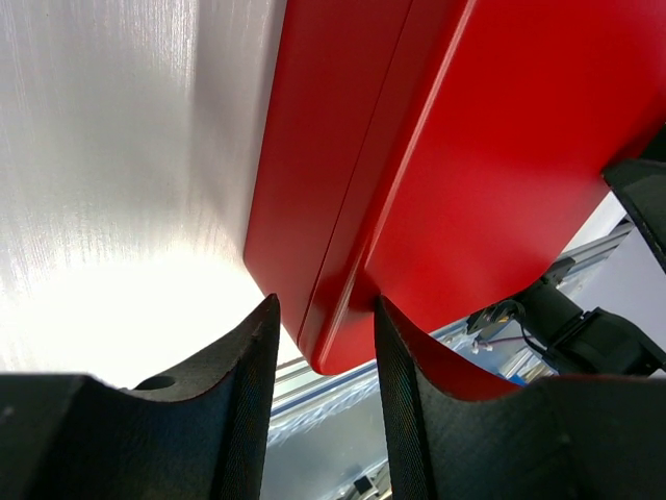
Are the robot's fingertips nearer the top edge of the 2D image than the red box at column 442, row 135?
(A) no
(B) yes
A
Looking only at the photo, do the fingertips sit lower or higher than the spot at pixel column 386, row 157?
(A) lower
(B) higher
A
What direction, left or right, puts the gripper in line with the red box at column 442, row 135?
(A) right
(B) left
A
